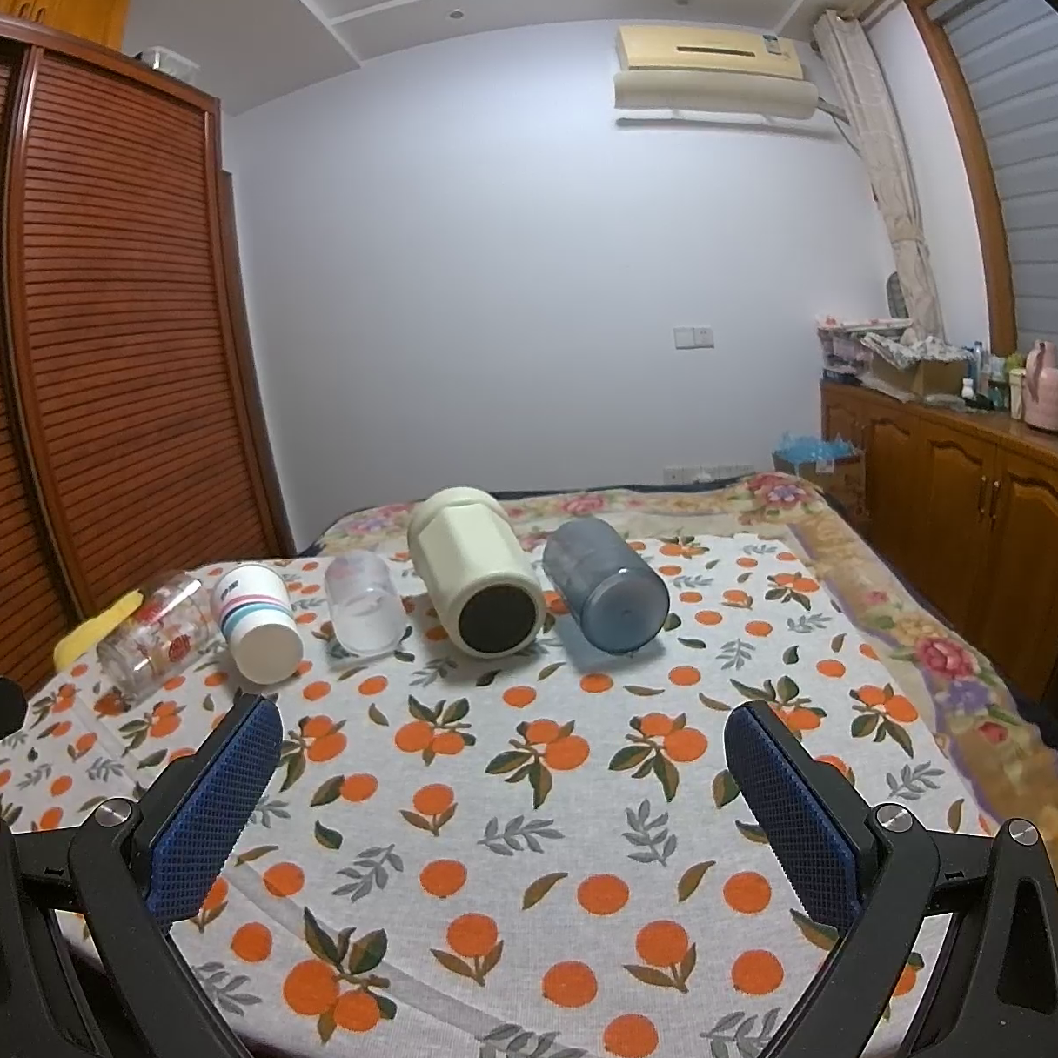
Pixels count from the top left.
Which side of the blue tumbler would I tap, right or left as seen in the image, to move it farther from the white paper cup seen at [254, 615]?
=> left
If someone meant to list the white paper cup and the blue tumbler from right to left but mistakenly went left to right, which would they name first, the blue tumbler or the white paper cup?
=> the white paper cup
